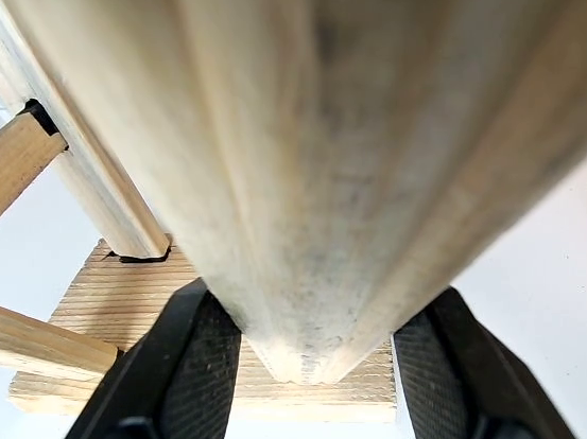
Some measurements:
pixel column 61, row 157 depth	0.177 m
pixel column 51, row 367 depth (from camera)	0.148 m
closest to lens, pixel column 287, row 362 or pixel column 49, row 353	pixel column 287, row 362
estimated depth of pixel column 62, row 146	0.166 m
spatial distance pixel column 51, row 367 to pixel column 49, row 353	0.008 m
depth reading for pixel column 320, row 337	0.072 m
